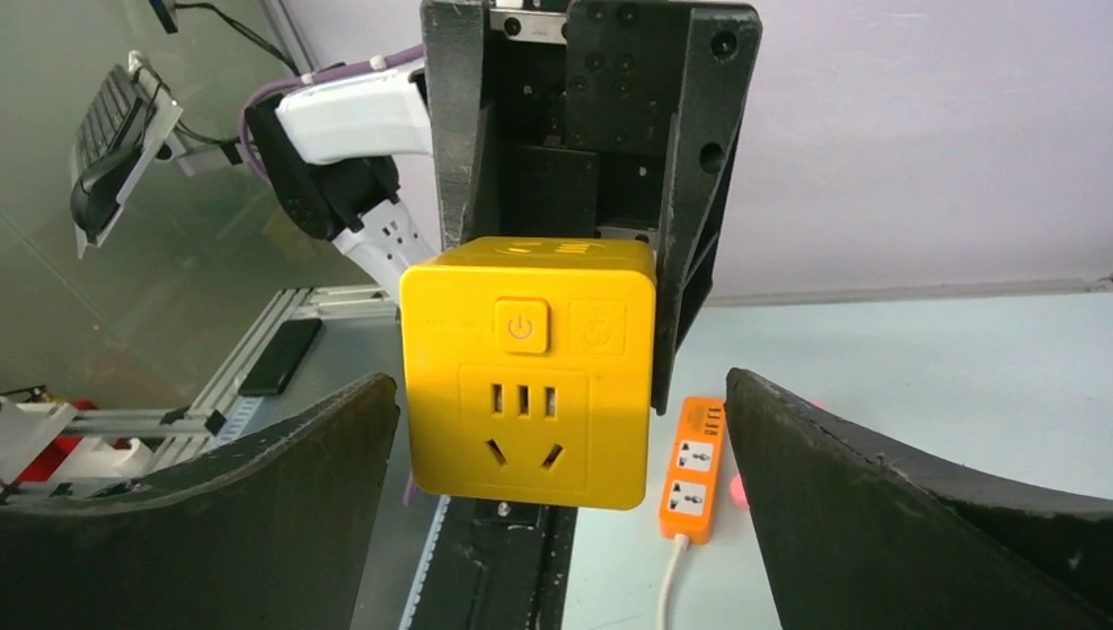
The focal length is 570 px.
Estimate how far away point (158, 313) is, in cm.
152.7
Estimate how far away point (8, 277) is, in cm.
141.2
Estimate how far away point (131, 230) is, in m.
1.383
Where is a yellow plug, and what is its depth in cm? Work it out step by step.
Location: (526, 309)
Edges: (405, 369), (650, 375)
Span in pixels = sqrt((650 - 405)^2 + (375 - 369)^2) = 245 px
Real span ≈ 5.7 cm
Depth = focal length * real span / span in pixels = 570 * 5.7 / 245 = 13.3 cm
